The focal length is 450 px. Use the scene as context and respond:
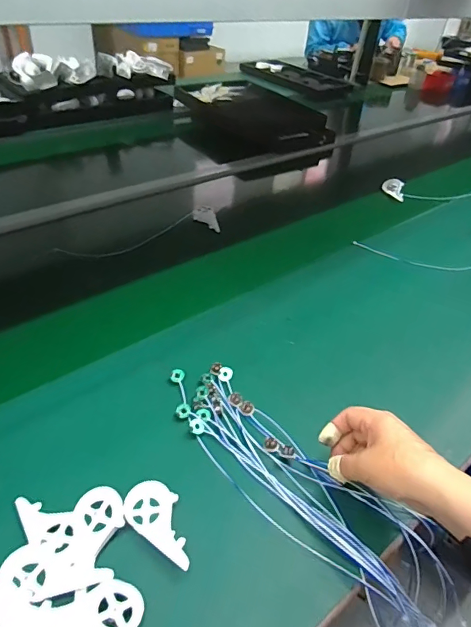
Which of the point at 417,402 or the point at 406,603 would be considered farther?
the point at 417,402

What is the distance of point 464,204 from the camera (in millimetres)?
1010

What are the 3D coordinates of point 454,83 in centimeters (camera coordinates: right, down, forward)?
(102.1, -107.2, 195.4)

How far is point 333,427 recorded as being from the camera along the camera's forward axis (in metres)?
0.478

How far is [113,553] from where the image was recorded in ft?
1.419

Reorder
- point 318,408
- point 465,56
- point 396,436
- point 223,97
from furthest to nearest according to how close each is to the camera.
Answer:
1. point 465,56
2. point 223,97
3. point 318,408
4. point 396,436

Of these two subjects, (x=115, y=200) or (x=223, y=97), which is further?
(x=223, y=97)

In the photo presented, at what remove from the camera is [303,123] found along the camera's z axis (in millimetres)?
1373

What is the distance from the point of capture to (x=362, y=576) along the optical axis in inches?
17.14

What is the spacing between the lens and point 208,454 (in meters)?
0.512

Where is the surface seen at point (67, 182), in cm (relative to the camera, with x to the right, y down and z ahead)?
(-51.8, -41.0, 138.3)

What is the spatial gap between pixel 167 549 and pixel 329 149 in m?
1.127

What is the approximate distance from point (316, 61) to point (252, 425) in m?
1.943

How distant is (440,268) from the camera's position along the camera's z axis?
0.836m

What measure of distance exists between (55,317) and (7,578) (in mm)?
378

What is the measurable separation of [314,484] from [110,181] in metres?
1.257

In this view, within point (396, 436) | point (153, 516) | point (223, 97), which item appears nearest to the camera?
point (396, 436)

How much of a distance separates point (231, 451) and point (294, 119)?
121.3 centimetres

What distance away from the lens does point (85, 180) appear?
1413 mm

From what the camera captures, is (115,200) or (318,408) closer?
(318,408)

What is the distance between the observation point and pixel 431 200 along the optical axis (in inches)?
40.17

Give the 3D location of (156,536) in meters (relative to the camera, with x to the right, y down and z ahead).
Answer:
(-0.071, 0.204, 0.435)

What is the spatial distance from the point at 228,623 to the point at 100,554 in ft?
0.416
